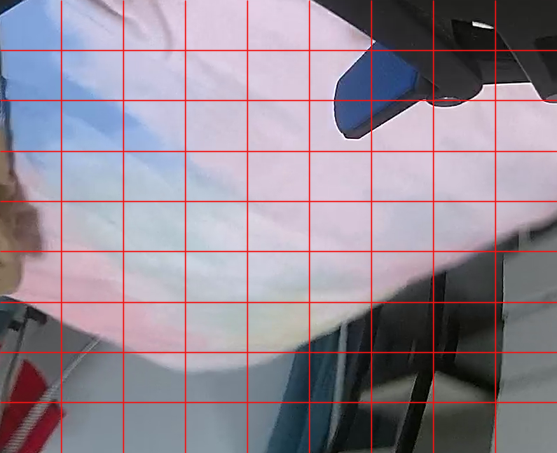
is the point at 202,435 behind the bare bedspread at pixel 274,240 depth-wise Yes
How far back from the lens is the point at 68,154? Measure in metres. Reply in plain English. Roughly 0.316 m.
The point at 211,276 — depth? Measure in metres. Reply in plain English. I'd estimate 0.405 m.
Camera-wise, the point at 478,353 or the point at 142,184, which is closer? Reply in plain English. The point at 142,184.
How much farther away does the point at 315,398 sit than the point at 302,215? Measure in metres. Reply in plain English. Approximately 1.439 m.
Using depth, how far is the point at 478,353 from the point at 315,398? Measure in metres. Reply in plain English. approx 0.593 m
